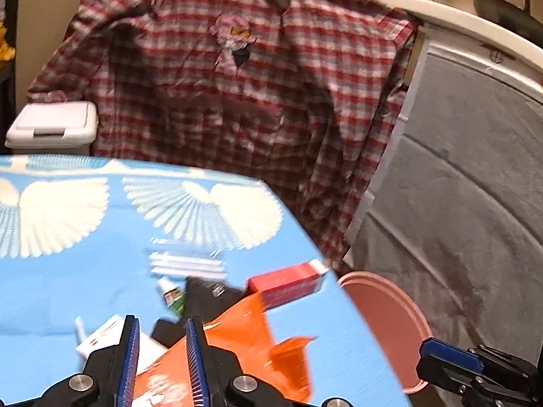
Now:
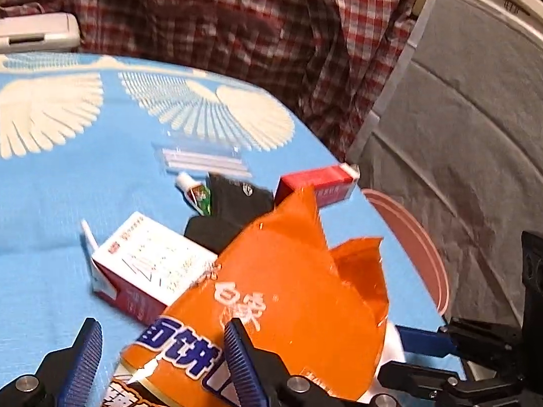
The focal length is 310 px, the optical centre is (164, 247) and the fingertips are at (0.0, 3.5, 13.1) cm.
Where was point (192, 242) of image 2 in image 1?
[155, 341]
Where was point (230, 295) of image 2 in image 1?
[159, 385]
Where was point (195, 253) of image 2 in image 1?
[150, 351]
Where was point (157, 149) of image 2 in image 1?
[147, 253]
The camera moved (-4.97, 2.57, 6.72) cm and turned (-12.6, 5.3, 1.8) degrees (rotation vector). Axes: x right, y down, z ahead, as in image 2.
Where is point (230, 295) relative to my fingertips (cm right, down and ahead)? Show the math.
In image 1: (159, 385)
Lens distortion: small
Corrected for the turn = (159, 385) rotated by (12.6, -5.3, -1.8) degrees = (134, 310)
Shift in x = 134 − 230 = -96 px
Pixels from centre = 134 − 164 = -30 px
Depth = (focal length × move right − pixels from centre × move ahead) / shift = (310 × (-4.97) − (-30) × 6.72) / (-96) = (-1540.7 − (-201.6)) / (-96) = -1339.1 / (-96) = 13.9 cm
Right of the camera ≈ 3.1 cm
Down from the camera ≈ 2.3 cm
Offset = (right, down, depth) − fingertips = (3.1, 2.3, 13.9) − (0.0, 3.5, 13.1) = (3.1, -1.2, 0.8) cm
Is that point where the fingertips would close? maybe
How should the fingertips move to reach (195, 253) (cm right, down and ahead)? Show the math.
In image 1: (150, 351)
Lens distortion: small
Corrected for the turn = (150, 351) rotated by (12.6, -5.3, -1.8) degrees = (124, 281)
Shift in x = 124 − 195 = -71 px
Pixels from centre = 124 − 164 = -40 px
Depth = (focal length × move right − pixels from centre × move ahead) / shift = (310 × (-4.97) − (-40) × 6.72) / (-71) = (-1540.7 − (-268.8)) / (-71) = -1271.9 / (-71) = 17.9 cm
Right of the camera = (x − centre x) × depth / focal length = (195 − 164) × 17.9 / 310 = 1.8 cm
Down from the camera = (y − centre y) × depth / focal length = (253 − 247) × 17.9 / 310 = 0.3 cm
Offset = (right, down, depth) − fingertips = (1.8, 0.3, 17.9) − (0.0, 3.5, 13.1) = (1.8, -3.2, 4.8) cm
Is that point where the fingertips would close? no
